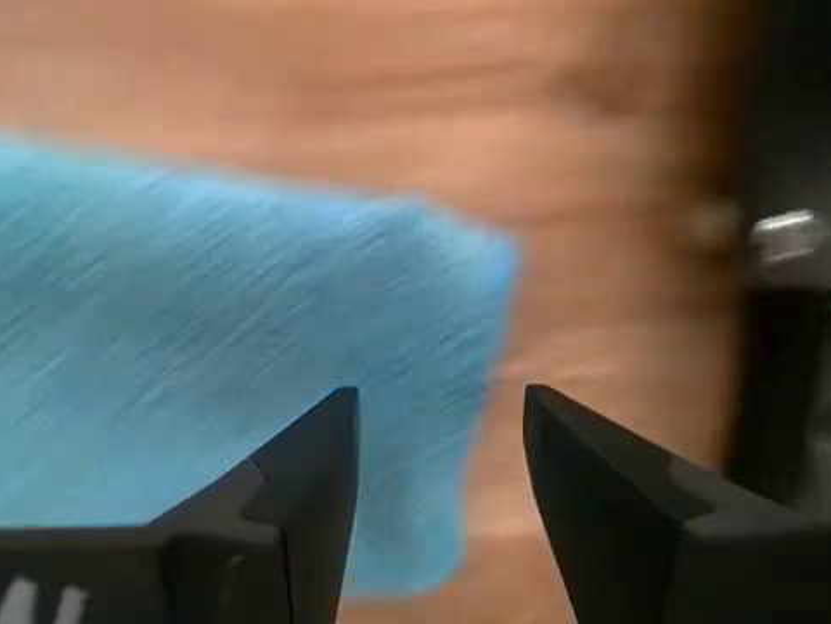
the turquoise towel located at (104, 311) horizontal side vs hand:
left
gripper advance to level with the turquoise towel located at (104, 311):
16 mm
